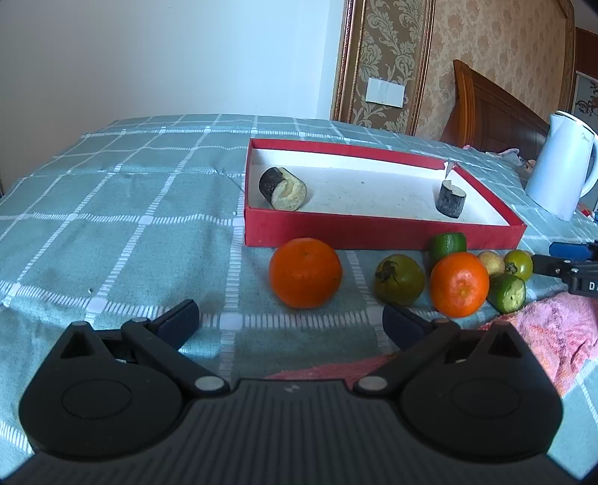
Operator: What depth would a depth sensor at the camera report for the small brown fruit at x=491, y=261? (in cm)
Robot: The depth is 19.3cm.
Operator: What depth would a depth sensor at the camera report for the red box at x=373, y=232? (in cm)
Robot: The depth is 21.1cm.
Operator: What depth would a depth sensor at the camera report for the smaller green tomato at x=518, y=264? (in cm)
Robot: The depth is 18.6cm.
